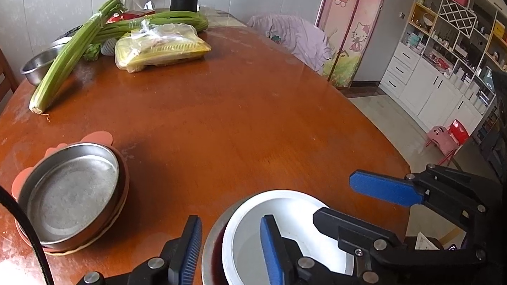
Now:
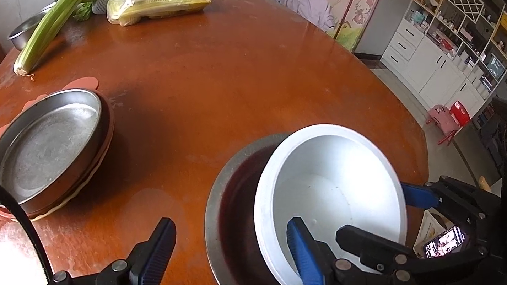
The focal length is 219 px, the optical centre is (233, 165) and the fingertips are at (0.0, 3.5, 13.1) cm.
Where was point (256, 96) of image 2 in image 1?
[248, 148]
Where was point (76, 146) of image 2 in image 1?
[98, 196]
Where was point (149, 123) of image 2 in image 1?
[156, 176]
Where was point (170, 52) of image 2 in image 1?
[173, 104]
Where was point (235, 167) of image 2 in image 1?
[227, 215]
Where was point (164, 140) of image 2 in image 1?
[169, 191]
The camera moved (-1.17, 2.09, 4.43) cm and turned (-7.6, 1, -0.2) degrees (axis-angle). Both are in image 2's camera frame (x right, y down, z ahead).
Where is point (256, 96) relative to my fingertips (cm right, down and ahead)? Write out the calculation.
Same point in image 1: (248, 148)
Lens distortion: too large to triangulate
Depth by eye: about 24.8 cm
Right of the camera: about 2.8 cm
Down from the camera: about -8.1 cm
Offset = (right, down, depth) - fingertips = (2.8, -8.1, 24.8) - (0.0, 3.5, 13.1) = (2.8, -11.6, 11.7) cm
If I closed now, would that point be between the fingertips? no
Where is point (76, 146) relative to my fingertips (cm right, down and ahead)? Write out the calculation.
Same point in image 1: (98, 196)
Lens distortion: too large to triangulate
Depth by eye: about 15.1 cm
Right of the camera: about -13.4 cm
Down from the camera: about -1.6 cm
Offset = (right, down, depth) - fingertips = (-13.4, -1.6, 15.1) - (0.0, 3.5, 13.1) = (-13.4, -5.1, 2.0) cm
If I closed now, would that point be between the fingertips? no
